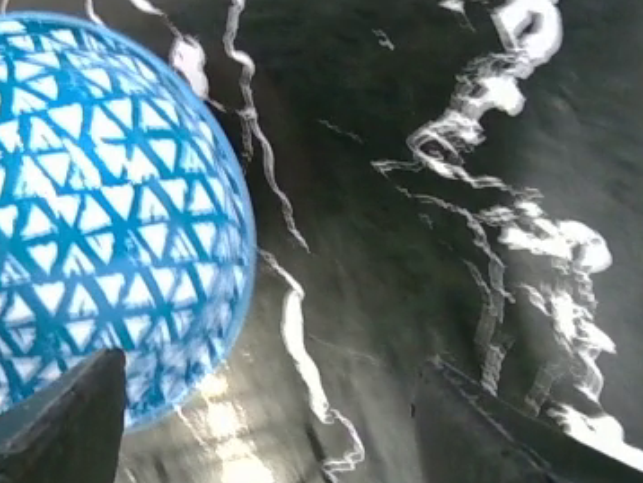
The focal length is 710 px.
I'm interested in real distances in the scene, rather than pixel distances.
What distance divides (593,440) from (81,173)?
19.2 centimetres

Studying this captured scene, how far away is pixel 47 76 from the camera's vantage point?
0.651ft

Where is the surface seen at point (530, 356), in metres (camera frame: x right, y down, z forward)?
(0.070, 0.039, 0.240)

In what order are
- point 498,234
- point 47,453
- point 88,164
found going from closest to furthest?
point 47,453, point 88,164, point 498,234

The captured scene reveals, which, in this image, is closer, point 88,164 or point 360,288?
point 88,164

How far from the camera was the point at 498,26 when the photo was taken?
219 millimetres

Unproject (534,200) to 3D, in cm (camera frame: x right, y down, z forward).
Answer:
(6.7, -1.3, 22.9)

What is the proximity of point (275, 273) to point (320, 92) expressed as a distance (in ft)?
0.205

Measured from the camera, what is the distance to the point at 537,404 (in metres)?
0.244

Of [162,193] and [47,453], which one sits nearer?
[47,453]

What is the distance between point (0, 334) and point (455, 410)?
15.7 centimetres

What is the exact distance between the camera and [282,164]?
0.235m

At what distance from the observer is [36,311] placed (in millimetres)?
215

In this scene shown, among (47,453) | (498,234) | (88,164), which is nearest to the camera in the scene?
(47,453)

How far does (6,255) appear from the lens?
213 mm

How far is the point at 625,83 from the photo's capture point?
21.9cm

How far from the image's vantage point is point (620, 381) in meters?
0.239

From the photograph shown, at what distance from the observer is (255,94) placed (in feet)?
0.759

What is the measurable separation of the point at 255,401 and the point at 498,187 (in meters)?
0.113

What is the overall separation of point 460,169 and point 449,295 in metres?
0.042

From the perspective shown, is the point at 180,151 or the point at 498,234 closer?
the point at 180,151

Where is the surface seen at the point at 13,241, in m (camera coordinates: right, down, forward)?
(-0.096, 0.000, 0.213)

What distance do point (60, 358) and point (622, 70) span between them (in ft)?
0.633
